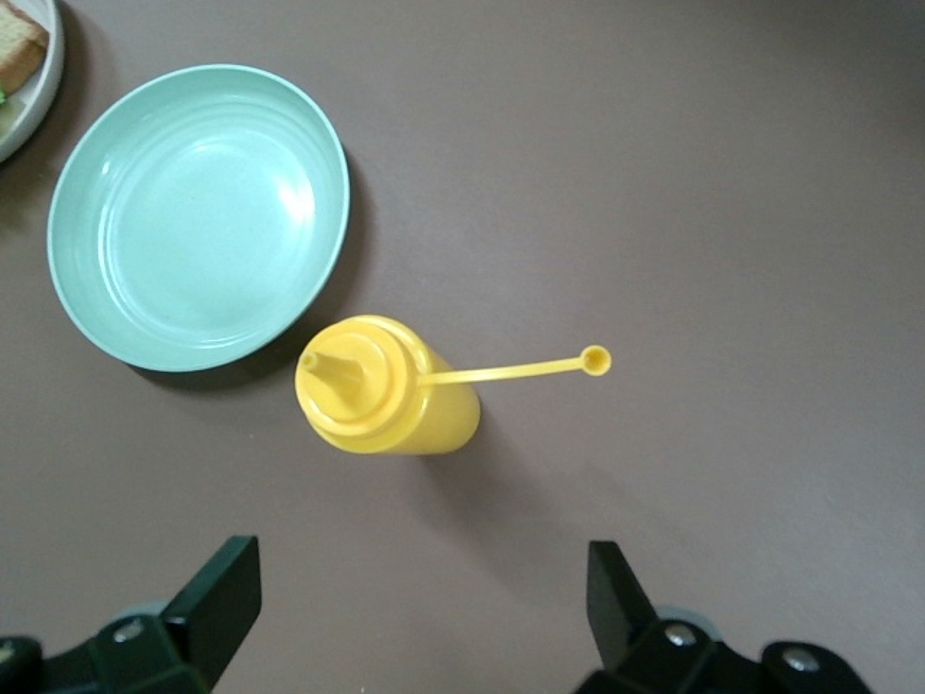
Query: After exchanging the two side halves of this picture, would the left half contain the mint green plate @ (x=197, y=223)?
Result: No
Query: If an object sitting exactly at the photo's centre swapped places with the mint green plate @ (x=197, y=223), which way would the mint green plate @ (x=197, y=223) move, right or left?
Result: Right
